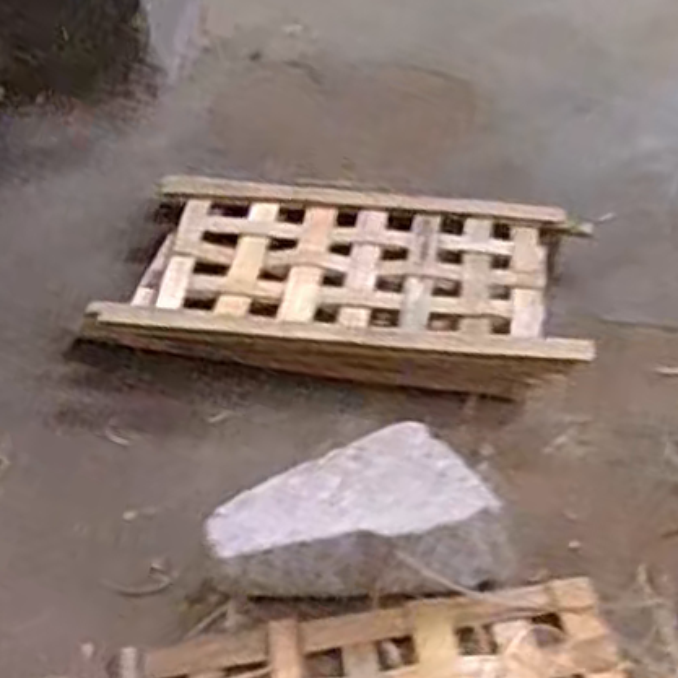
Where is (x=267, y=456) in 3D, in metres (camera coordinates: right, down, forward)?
(-0.060, 0.098, 0.899)

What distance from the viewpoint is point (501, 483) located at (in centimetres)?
87.3

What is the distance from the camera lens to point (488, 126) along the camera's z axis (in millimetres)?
1275

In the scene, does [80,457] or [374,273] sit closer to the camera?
[80,457]

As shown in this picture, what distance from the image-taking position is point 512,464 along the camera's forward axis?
0.892 metres

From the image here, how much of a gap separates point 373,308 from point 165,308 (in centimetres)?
18.7

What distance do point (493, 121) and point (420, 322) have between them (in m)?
0.423

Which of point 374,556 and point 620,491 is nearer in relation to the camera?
point 374,556

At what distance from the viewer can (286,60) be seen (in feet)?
4.445

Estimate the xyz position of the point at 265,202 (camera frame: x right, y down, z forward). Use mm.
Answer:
(-73, -137, 1086)

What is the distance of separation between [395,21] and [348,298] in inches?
29.97

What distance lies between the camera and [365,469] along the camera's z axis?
0.822 m

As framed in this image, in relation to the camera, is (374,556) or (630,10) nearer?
(374,556)

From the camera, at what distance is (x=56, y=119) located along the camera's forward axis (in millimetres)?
1236

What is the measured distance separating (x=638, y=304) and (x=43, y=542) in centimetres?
59.5

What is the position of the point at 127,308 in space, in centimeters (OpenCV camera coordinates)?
(-19.1, -2.8, 97.9)

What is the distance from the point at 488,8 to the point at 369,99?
37.6 cm

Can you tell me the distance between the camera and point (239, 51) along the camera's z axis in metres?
1.356

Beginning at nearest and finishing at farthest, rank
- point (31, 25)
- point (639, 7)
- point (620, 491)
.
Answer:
point (620, 491)
point (31, 25)
point (639, 7)

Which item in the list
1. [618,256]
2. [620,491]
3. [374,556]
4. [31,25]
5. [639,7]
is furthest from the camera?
[639,7]

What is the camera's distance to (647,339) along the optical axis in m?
1.007

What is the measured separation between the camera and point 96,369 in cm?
95.5

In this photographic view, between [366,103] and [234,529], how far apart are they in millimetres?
701
